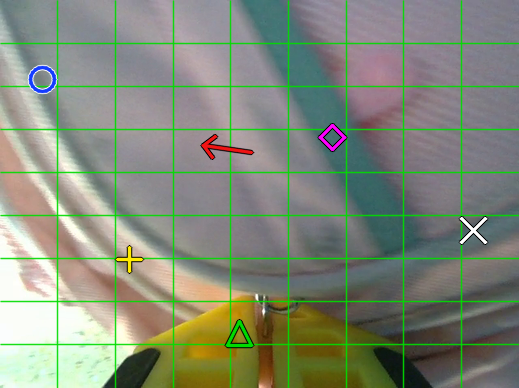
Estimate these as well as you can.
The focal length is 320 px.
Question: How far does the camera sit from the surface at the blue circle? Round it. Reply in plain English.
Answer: 8 centimetres or so.

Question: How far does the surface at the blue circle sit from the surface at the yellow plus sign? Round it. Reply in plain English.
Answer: 5 centimetres or so.

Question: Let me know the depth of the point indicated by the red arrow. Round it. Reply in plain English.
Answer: The camera is 8 centimetres from the point indicated by the red arrow.

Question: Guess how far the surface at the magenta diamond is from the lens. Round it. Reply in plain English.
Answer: Close to 7 centimetres.

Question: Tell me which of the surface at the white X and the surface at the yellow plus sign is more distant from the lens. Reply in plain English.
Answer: I think the surface at the yellow plus sign.

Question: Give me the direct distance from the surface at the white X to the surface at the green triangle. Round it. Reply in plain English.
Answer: Somewhere around 6 centimetres.

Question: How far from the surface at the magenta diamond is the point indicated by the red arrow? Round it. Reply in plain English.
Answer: That's roughly 3 centimetres.

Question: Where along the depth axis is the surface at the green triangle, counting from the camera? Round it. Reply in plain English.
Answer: The surface at the green triangle sits about 7 centimetres away.

